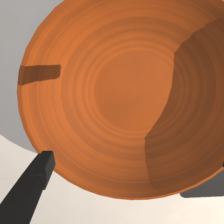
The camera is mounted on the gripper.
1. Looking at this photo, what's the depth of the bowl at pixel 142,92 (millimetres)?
176 millimetres
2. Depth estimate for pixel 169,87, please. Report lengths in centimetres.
17.4 centimetres
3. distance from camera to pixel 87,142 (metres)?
0.187 metres
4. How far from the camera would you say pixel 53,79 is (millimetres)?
152 millimetres
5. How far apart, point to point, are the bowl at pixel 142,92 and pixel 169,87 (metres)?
0.024 metres
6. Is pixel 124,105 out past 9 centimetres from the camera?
Yep
